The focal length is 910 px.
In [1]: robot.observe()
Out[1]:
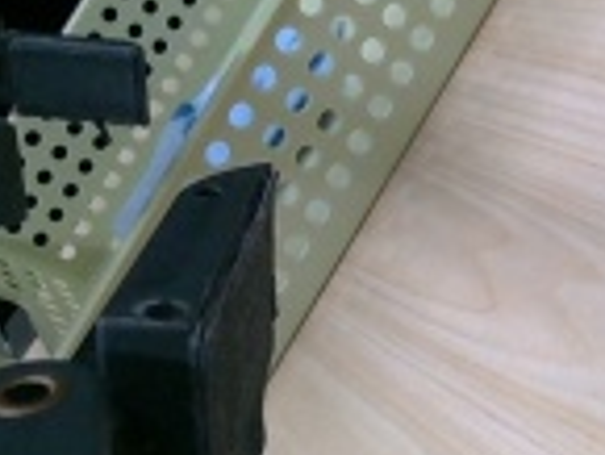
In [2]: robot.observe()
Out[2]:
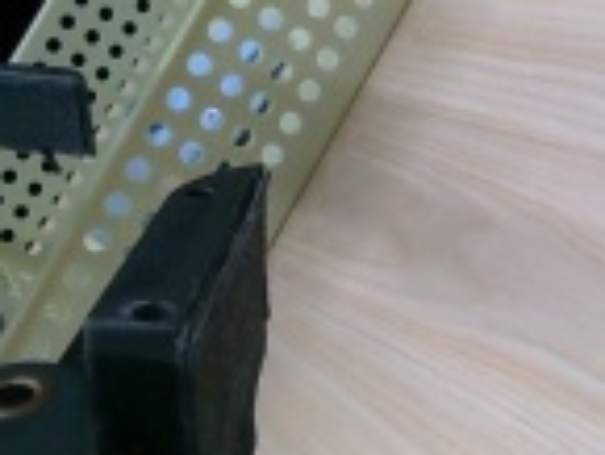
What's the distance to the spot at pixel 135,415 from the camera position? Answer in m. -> 0.073 m, roughly.
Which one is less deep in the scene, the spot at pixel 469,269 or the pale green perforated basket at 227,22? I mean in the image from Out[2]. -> The spot at pixel 469,269 sits closer.
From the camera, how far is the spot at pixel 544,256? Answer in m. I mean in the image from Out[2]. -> About 0.263 m.
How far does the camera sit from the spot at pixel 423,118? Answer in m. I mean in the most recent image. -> 0.337 m.
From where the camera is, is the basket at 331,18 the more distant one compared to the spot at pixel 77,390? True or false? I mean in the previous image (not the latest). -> true
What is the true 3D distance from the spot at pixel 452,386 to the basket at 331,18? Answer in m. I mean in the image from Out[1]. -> Just about 0.130 m.
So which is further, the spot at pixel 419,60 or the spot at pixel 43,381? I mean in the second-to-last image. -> The spot at pixel 419,60 is further.
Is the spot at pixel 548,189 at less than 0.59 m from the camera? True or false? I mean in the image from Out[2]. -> true
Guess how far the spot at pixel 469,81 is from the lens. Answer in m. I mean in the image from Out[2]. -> 0.326 m from the camera.
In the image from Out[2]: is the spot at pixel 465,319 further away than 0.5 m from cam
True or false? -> false
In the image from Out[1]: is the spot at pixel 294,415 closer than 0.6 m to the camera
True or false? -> true
